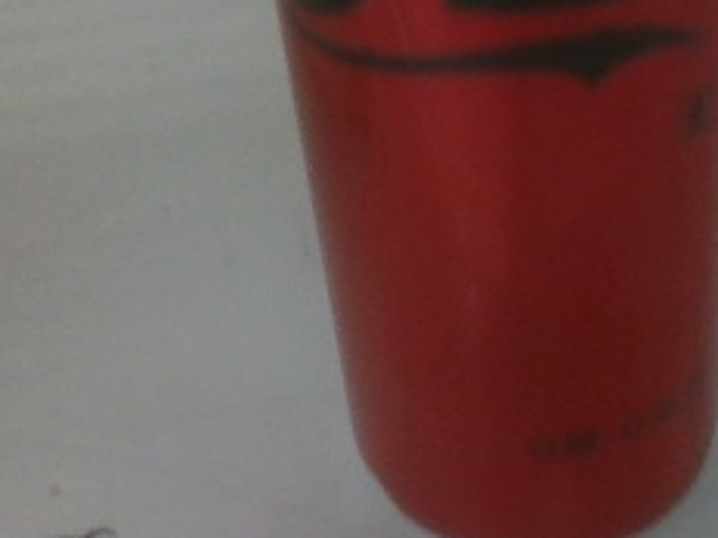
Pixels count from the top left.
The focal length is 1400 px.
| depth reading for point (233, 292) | 257mm |
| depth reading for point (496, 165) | 152mm |
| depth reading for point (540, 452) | 184mm |
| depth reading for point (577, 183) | 153mm |
